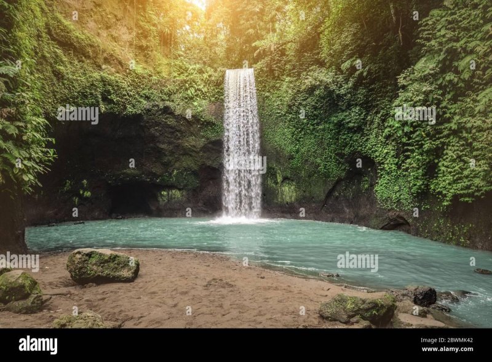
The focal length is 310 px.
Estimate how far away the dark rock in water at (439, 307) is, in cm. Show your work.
Endpoints: (431, 305), (451, 310)
Actual span ≈ 34.1 cm
Span in pixels = sqrt((451 - 431)^2 + (310 - 305)^2) = 21 px
Depth = focal length * actual span / span in pixels = 310 * 34.1 / 21 = 503.4 cm
